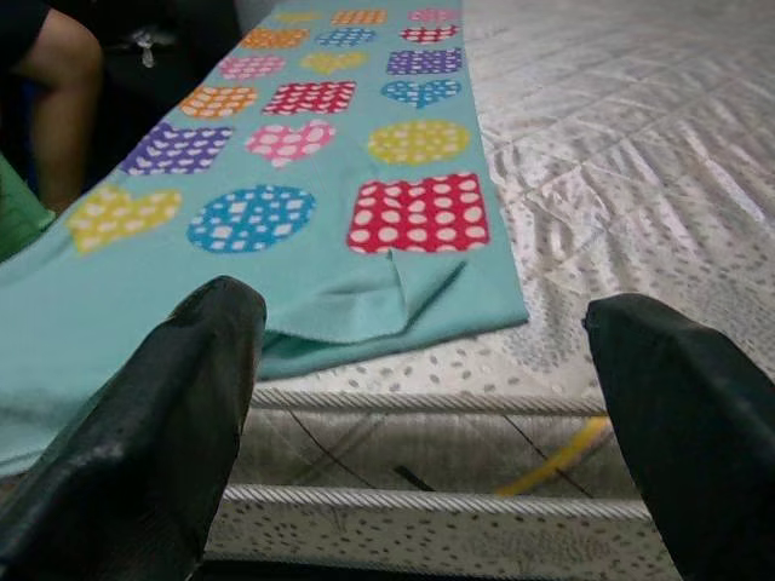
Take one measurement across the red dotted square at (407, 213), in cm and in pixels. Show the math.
True span ≈ 13.7 cm
Opposite edges: (353, 216), (484, 211)
Span in the image = √((484 - 353)² + (216 - 211)²) = 131 px
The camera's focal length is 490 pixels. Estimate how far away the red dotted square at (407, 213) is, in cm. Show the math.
Depth = focal length · true span / span in the image = 490 · 13.7 / 131 = 51.2 cm
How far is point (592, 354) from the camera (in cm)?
10.2
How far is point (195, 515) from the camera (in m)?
0.069
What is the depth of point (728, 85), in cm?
72.2
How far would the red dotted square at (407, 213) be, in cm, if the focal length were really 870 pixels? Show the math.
Depth = focal length · true span / span in the image = 870 · 13.7 / 131 = 91.0 cm
